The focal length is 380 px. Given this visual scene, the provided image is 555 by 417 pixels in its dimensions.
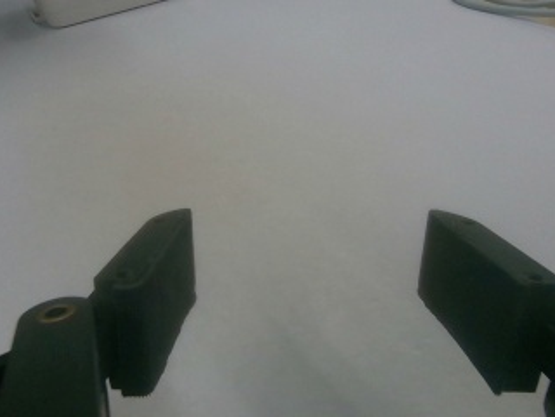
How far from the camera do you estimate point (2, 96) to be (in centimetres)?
27.8

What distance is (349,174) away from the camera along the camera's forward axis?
0.23m

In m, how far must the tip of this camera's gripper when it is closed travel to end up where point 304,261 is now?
0.08

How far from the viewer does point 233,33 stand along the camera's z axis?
33.5cm

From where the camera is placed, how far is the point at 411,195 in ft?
0.72

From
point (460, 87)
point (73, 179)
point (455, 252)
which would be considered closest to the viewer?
point (455, 252)

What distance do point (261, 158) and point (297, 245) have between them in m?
0.07

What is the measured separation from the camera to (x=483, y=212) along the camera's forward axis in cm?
21.2

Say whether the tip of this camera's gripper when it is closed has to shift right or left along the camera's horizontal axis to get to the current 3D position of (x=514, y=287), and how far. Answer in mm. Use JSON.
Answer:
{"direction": "right", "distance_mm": 39}

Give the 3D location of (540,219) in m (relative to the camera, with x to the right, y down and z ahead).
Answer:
(0.146, 0.006, 0.210)

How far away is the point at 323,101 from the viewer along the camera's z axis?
27.4 centimetres

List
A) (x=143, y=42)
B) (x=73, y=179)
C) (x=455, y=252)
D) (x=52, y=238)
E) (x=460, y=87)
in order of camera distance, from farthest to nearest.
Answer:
(x=143, y=42) → (x=460, y=87) → (x=73, y=179) → (x=52, y=238) → (x=455, y=252)

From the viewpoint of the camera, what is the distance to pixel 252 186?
223 mm

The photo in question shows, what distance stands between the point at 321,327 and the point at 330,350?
0.01 m

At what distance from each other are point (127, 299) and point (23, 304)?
0.476ft

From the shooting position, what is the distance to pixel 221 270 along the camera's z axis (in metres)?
0.19

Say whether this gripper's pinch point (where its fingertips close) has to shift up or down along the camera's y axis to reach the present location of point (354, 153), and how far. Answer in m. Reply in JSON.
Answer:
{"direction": "up", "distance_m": 0.041}

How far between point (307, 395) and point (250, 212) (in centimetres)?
9.8

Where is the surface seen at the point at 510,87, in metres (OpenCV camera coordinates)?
(0.178, -0.092, 0.287)

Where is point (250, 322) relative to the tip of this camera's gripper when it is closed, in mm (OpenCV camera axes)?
(-20, 45, 60)

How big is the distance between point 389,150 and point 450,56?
0.14 m

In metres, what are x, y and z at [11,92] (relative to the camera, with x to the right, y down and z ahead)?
(-0.201, -0.087, 0.280)

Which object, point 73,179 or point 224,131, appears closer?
point 73,179

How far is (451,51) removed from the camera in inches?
12.56

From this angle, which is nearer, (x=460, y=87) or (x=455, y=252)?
(x=455, y=252)

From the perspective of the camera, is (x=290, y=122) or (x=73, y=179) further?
(x=290, y=122)

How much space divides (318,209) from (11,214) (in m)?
0.17
